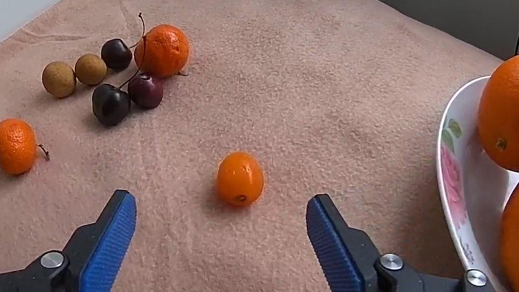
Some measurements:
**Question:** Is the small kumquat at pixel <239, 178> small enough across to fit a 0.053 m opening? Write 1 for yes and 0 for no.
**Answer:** 1

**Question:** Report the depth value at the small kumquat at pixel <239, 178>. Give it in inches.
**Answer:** 6.0 in

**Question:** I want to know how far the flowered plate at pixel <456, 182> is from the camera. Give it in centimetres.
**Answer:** 12.6 cm

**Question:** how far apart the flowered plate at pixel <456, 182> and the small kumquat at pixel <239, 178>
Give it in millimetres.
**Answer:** 114 mm

